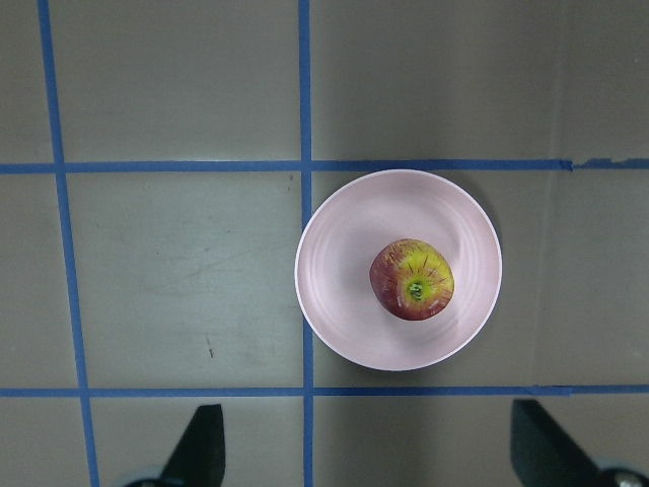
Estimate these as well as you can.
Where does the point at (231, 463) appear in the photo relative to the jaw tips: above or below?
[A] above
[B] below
B
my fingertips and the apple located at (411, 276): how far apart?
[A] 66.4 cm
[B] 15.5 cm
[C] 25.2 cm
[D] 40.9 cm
C
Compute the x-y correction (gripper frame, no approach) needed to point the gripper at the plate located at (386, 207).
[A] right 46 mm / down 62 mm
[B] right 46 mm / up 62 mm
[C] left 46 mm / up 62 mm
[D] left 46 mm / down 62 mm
B
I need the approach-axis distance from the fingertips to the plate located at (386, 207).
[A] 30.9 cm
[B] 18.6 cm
A
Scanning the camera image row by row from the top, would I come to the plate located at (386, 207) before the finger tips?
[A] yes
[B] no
A
